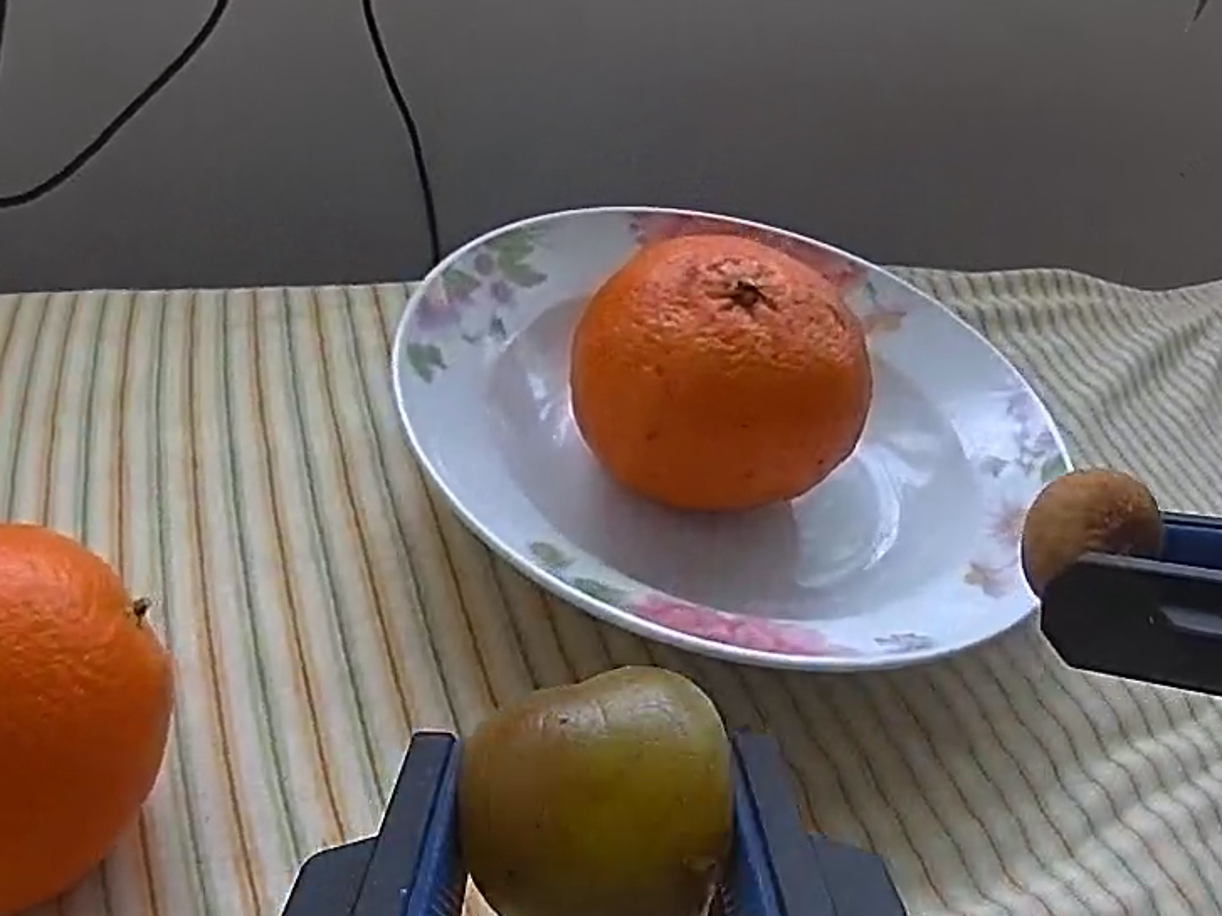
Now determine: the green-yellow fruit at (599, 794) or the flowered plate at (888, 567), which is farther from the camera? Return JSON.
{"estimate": "flowered plate"}
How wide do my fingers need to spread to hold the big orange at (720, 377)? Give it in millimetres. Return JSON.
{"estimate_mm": 70}
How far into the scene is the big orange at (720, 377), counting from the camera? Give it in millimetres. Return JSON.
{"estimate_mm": 222}
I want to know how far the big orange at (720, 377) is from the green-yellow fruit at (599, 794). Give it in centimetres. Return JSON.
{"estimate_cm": 13.5}
